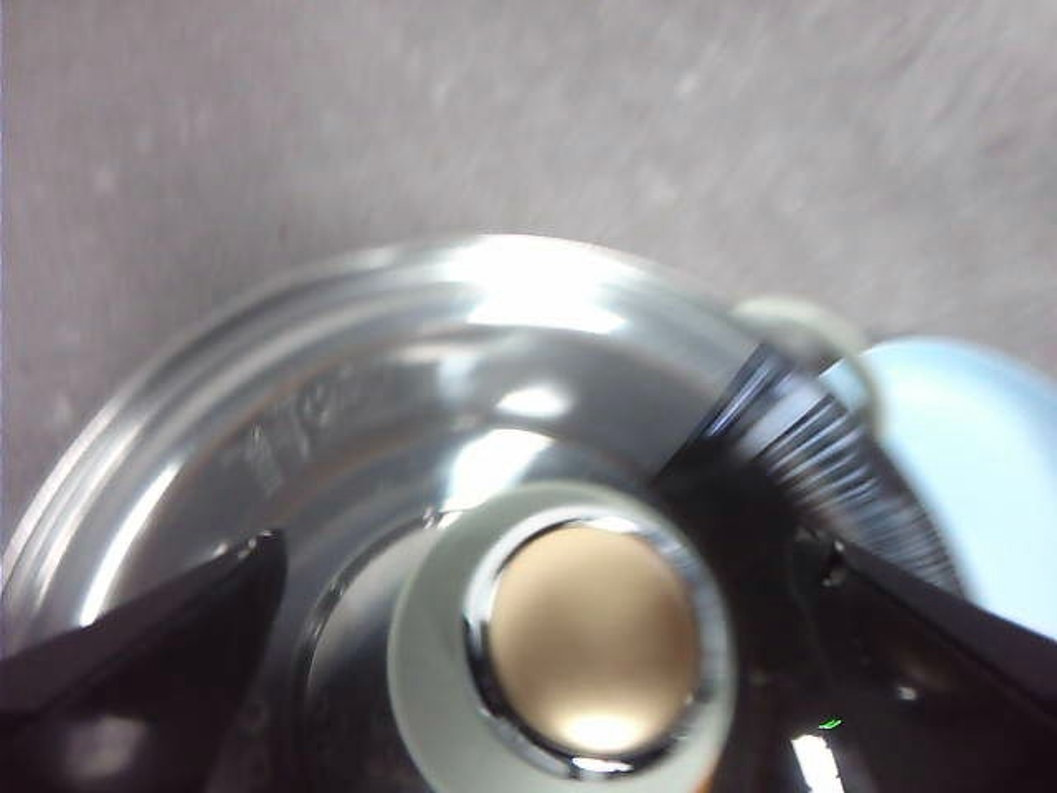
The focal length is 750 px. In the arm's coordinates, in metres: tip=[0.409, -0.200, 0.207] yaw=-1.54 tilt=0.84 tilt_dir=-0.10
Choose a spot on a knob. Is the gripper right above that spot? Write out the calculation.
Knob: pixel (570, 635)
Where the gripper would land: (534, 559)
Offset right in the image: about 0.007 m
Offset up in the image: about -0.013 m
Image right, in the arm's axes = (cos(yaw), sin(yaw)) = (cos(-1.54), sin(-1.54)) = (0.031, -1.000)
Image up, in the arm's axes = (-sin(yaw), cos(yaw)) = (1.000, 0.031)
Move = offset right * image right + offset up * image up = 0.007 * (0.031, -1.000) + (-0.013) * (1.000, 0.031) = (-0.013, -0.007) m
Target = tip + move = (0.409, -0.200) + (-0.013, -0.007) = (0.396, -0.207) m
Length of the move = sqrt((-0.013)^2 + (-0.007)^2) = 0.015 m
Lined up (within 0.02 m)? 0.015 < 0.02, so yes
